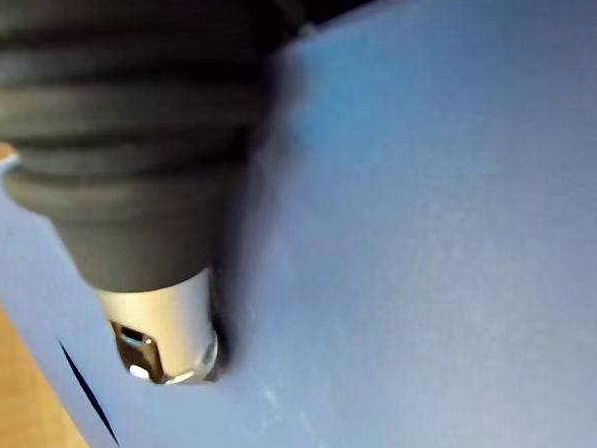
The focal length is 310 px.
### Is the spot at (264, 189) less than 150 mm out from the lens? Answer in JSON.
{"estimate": true}

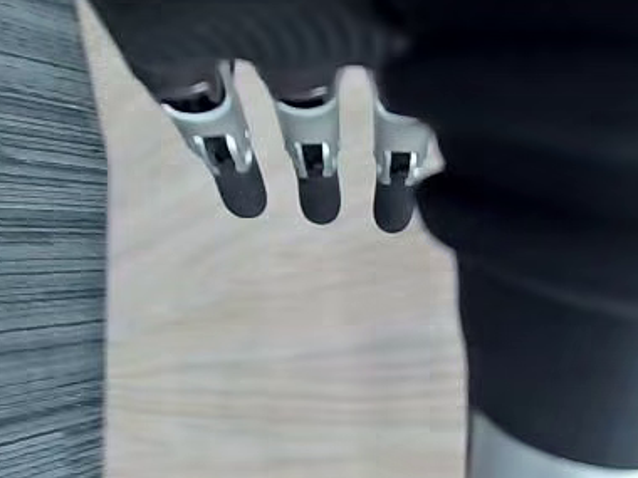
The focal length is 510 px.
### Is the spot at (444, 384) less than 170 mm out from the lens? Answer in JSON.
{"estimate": false}

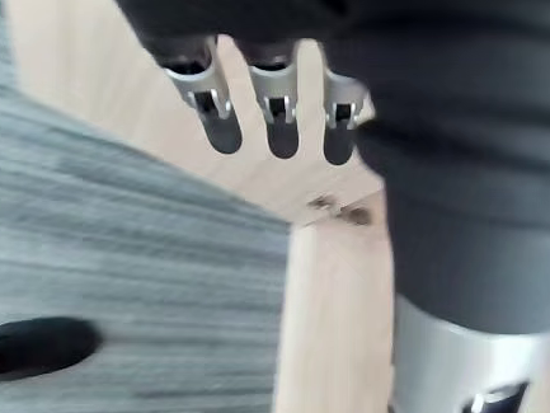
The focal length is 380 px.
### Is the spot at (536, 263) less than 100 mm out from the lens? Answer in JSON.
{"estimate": true}

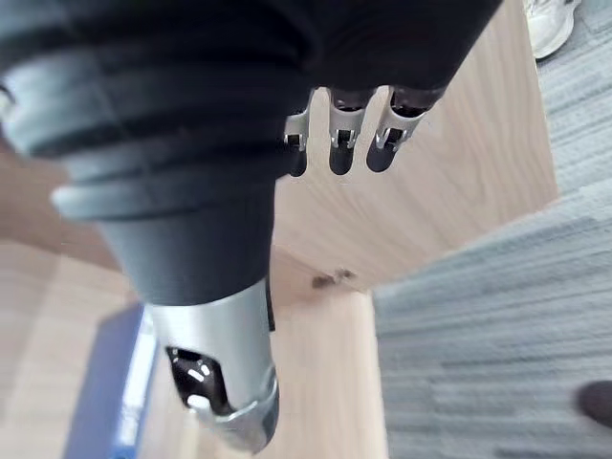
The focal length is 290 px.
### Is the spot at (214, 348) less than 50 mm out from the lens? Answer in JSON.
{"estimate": false}

